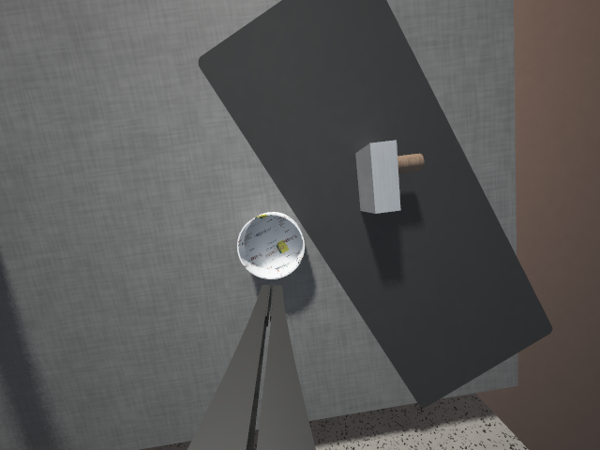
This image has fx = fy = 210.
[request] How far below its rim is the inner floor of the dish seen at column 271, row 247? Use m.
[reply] 0.03
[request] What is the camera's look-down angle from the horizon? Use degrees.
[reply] 82
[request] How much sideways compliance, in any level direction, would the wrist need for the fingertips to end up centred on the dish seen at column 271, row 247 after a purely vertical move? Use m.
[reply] 0.03
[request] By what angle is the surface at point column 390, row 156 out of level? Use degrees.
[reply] 0
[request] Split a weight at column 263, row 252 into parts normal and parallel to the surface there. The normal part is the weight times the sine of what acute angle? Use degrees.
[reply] 90
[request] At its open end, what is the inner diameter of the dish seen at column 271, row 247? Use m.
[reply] 0.09
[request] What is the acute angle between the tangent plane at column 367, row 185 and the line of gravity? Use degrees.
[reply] 0
